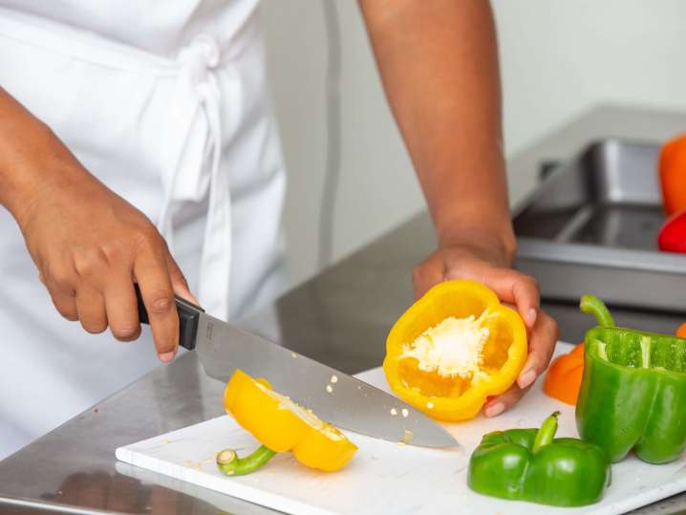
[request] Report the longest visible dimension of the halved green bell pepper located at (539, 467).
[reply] Roughly 8.3 centimetres.
